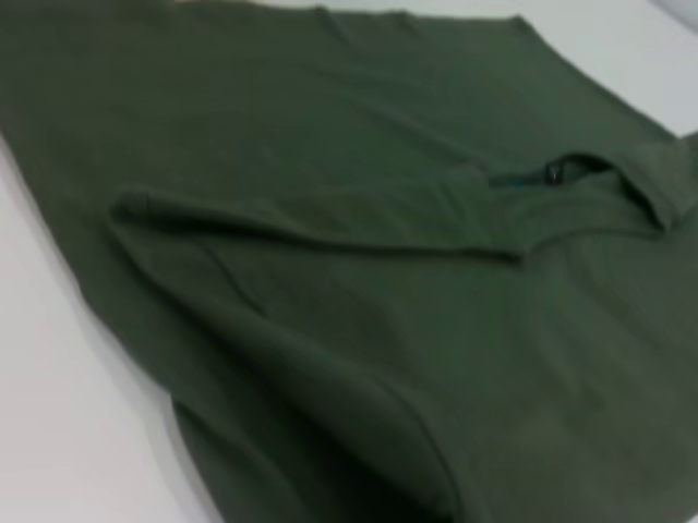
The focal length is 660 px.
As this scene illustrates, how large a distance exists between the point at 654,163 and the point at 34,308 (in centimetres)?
42.6

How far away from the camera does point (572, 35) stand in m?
0.675

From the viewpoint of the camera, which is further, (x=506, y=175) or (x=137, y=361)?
(x=506, y=175)

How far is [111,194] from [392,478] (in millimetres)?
162

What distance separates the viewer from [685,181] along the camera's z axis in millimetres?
481

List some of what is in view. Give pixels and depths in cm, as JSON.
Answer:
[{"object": "collar", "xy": [567, 174], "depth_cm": 43.5}]

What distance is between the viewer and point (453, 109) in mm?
453

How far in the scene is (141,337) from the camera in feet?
0.766

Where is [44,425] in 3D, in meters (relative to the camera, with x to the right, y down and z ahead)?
(-0.088, 0.048, 0.200)

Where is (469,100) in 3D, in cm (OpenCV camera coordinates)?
(9.1, -11.7, 47.3)

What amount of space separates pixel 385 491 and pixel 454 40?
425 mm

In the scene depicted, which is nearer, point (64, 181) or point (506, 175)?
point (64, 181)

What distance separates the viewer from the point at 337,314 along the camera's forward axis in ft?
0.889

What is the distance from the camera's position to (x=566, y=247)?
368 millimetres

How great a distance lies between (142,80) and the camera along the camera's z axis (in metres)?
0.350

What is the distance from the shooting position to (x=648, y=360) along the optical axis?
0.318 metres

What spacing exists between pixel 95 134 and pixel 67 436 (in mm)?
156
